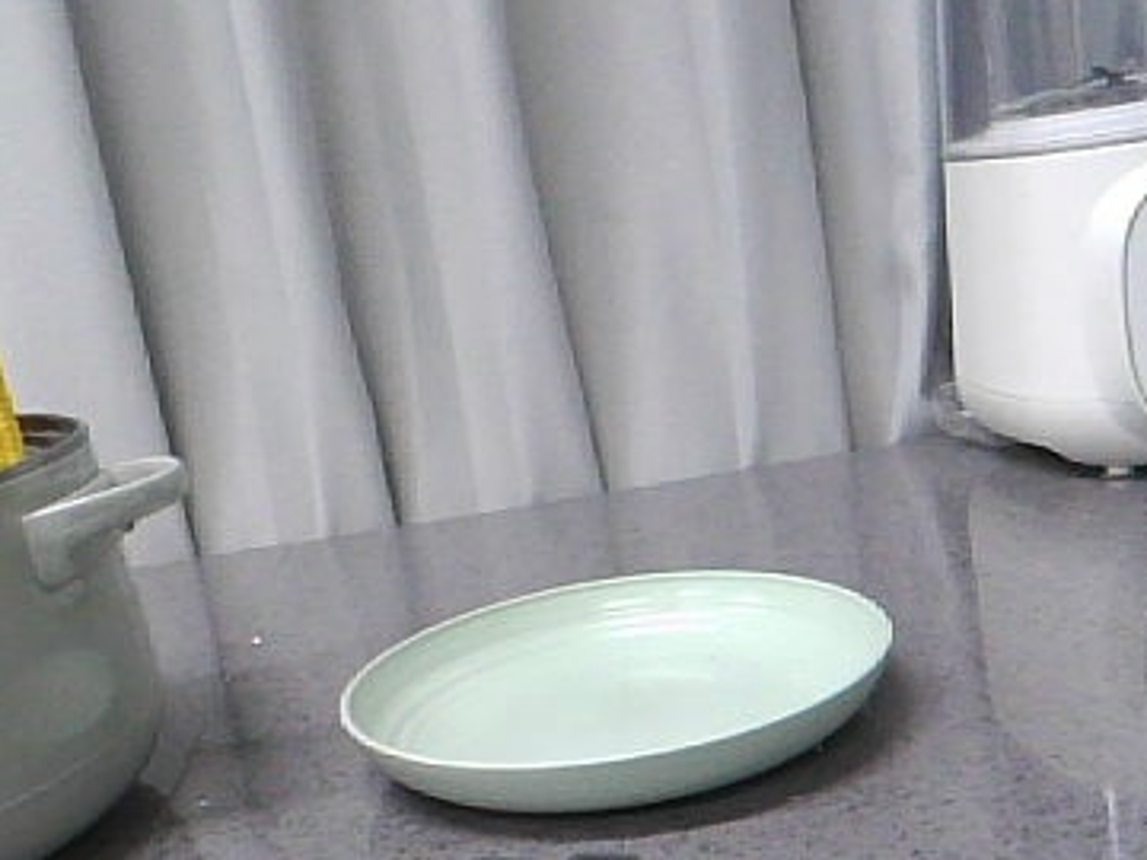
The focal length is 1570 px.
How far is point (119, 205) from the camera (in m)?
0.922
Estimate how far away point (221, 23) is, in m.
0.900
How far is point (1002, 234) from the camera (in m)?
0.816
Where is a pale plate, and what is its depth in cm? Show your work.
Pixel: (616, 692)
Edges: (346, 727), (883, 659)
Size in pixels = √((883 − 346)² + (727 − 659)²) = 541 px
True size ≈ 18.9 cm
Depth = focal length × true size / size in pixels = 1570 × 18.9 / 541 = 54.8 cm
